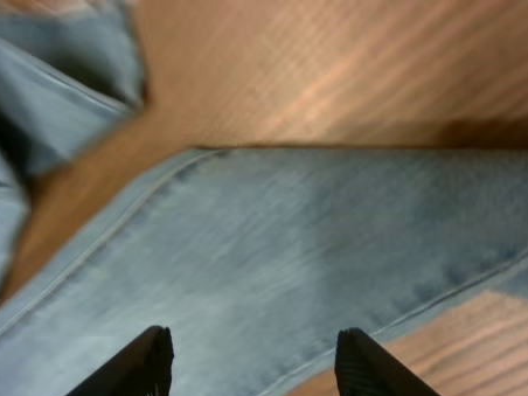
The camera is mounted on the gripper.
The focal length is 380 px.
How far does the hand need to go straight ahead to be even with the jeans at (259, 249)? Roughly is fine. Spell it out.
Answer: five inches
